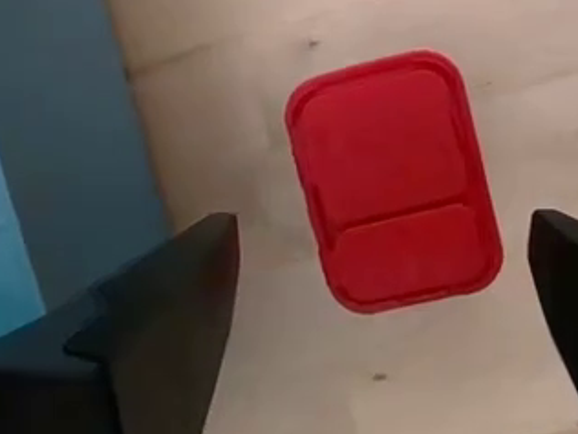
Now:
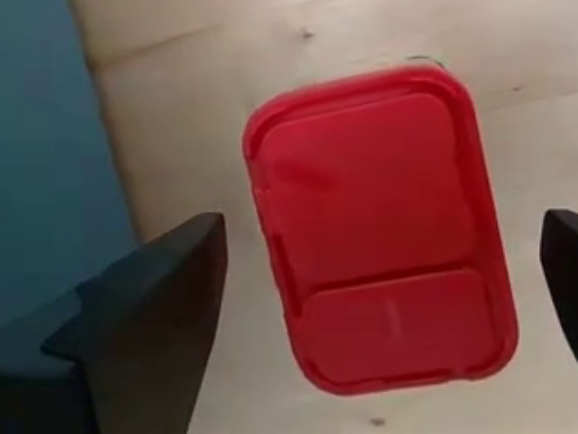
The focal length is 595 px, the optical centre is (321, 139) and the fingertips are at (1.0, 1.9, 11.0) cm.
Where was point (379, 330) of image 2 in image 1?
[394, 257]
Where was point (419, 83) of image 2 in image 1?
[423, 62]
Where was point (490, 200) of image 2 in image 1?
[478, 152]
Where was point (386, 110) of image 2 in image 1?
[398, 84]
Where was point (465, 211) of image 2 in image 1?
[460, 159]
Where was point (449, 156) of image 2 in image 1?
[446, 118]
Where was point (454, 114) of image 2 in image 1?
[450, 86]
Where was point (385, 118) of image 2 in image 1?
[396, 90]
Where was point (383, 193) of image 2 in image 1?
[396, 148]
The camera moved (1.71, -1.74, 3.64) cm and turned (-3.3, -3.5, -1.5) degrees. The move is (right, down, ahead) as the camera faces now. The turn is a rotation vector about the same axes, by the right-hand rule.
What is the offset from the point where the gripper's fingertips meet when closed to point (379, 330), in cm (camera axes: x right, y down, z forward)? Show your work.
Match in image 1: (394, 257)
Lens distortion: small
With the camera's turn undone = (394, 257) rotated by (3.3, 3.5, 1.5) degrees = (428, 225)
Parallax in y = 225 - 330 = -105 px
Pixels from centre = 225 - 139 = 86 px
Depth = (focal length * move down - pixels from centre * move ahead) / parallax = (595 * (-1.74) - 86 * 3.64) / (-105) = (-1035.3 - 313.04) / (-105) = -1348.34 / (-105) = 12.8 cm
Right of the camera = (x - centre x) * depth / focal length = (379 - 321) * 12.8 / 595 = 1.2 cm
Down from the camera = (y - centre y) * depth / focal length = (330 - 139) * 12.8 / 595 = 4.1 cm
From the fingertips = (right, down, depth) - fingertips = (1.2, 4.1, 12.8) - (1.0, 1.9, 11.0) = (0.2, 2.2, 1.8) cm
Between the fingers? no
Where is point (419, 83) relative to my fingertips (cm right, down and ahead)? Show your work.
Match in image 1: (423, 62)
Lens distortion: small
With the camera's turn undone = (423, 62) rotated by (3.3, 3.5, 1.5) degrees = (464, 29)
Parallax in y = 29 - 83 = -54 px
Pixels from centre = 29 - 139 = -110 px
Depth = (focal length * move down - pixels from centre * move ahead) / parallax = (595 * (-1.74) - (-110) * 3.64) / (-54) = (-1035.3 - (-400.4)) / (-54) = -634.9 / (-54) = 11.8 cm
Right of the camera = (x - centre x) * depth / focal length = (419 - 321) * 11.8 / 595 = 1.9 cm
Down from the camera = (y - centre y) * depth / focal length = (83 - 139) * 11.8 / 595 = -1.1 cm
From the fingertips = (right, down, depth) - fingertips = (1.9, -1.1, 11.8) - (1.0, 1.9, 11.0) = (0.9, -3.0, 0.8) cm
Between the fingers? no
